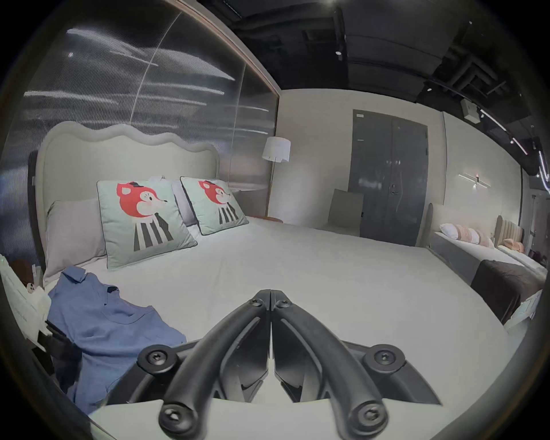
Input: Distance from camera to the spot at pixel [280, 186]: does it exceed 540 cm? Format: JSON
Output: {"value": false}
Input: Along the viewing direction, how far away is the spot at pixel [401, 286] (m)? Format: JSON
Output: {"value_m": 0.475}
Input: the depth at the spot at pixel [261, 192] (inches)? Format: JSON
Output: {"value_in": 103.1}
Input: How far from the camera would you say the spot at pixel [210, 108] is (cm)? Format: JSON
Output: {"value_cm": 130.3}
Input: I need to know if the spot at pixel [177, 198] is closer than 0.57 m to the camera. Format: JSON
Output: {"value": false}
